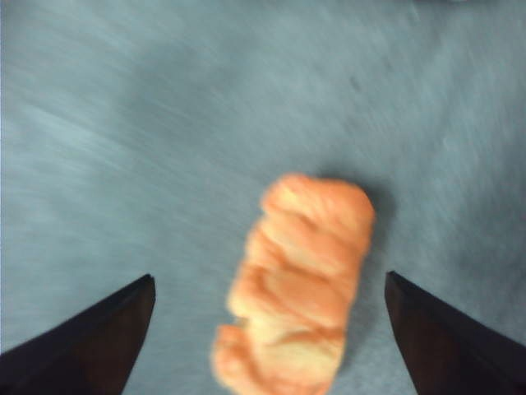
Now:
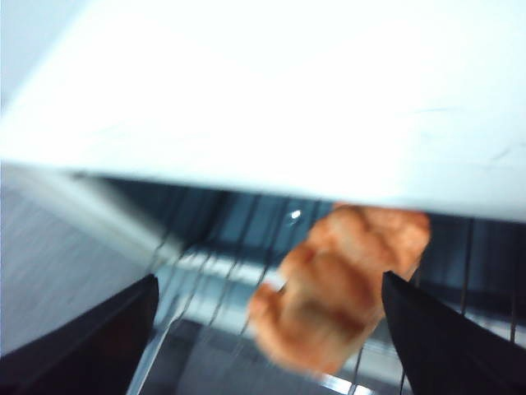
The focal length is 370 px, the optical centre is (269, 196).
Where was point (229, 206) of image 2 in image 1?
out of view
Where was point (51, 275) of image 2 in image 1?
out of view
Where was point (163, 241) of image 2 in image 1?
out of view
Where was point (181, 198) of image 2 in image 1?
out of view
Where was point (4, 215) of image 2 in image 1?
out of view
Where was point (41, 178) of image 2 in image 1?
out of view
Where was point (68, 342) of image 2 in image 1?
on the gripper
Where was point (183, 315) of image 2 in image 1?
out of view
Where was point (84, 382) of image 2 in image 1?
on the gripper
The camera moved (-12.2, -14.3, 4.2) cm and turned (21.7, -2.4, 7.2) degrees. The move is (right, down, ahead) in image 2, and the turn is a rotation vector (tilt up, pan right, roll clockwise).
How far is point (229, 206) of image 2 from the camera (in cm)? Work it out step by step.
Match in image 1: out of view, so can't triangulate
Depth ~ 33.9 cm
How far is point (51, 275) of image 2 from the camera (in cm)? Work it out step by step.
Match in image 1: out of view, so can't triangulate
Depth ~ 40.7 cm
